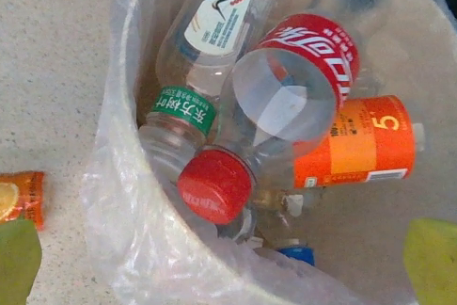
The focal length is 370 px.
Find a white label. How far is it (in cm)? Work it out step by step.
Pixel: (212, 31)
Edge pixels: (203, 2), (244, 17)
Size in pixels = √((244 − 203)² + (17 − 2)²) = 44 px
Physical size ≈ 2.9 cm
Depth = focal length × physical size / size in pixels = 370 × 2.9 / 44 = 24.4 cm
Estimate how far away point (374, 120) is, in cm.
23.2
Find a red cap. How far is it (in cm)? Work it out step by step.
Pixel: (214, 182)
Edge pixels: (186, 166), (243, 204)
Size in pixels = √((243 − 186)² + (204 − 166)²) = 69 px
Physical size ≈ 2.9 cm
Depth = focal length × physical size / size in pixels = 370 × 2.9 / 69 = 15.6 cm
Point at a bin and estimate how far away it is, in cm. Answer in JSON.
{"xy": [145, 249], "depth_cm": 17.1}
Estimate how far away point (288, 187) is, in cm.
25.1
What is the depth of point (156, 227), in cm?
16.8
